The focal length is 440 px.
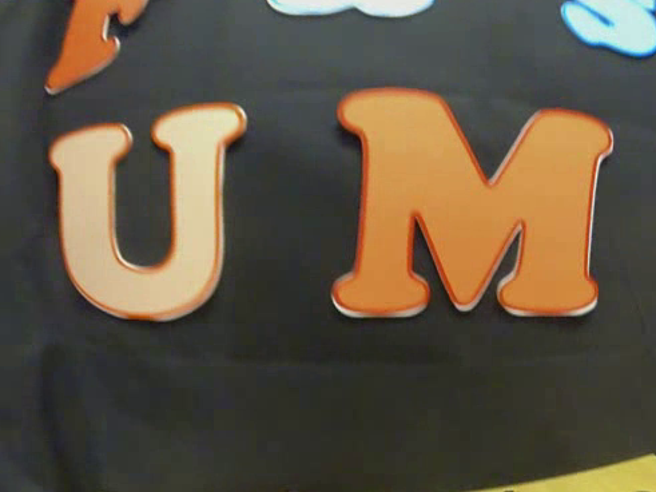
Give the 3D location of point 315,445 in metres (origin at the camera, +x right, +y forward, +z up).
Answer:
(-0.025, 0.526, -0.306)

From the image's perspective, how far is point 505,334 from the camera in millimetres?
462

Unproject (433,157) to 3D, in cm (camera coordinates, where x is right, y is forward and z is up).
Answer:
(11.0, 44.9, 11.3)

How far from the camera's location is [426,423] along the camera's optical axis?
0.501m

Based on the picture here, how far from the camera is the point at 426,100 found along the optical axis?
0.444 meters

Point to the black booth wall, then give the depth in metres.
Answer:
(406, 366), 0.497 metres

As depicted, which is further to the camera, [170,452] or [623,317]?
[170,452]

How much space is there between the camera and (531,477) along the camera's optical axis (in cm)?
49.3

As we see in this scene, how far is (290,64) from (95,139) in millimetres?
258

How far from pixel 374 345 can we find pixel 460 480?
0.281 m

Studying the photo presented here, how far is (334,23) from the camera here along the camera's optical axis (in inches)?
17.53

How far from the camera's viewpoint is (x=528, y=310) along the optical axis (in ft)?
1.477

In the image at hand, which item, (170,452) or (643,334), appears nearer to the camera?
(643,334)

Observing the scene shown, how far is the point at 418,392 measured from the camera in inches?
19.63

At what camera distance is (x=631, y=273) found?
1.386 ft

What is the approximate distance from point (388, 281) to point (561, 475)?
1.466ft

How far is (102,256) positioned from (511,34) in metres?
0.583
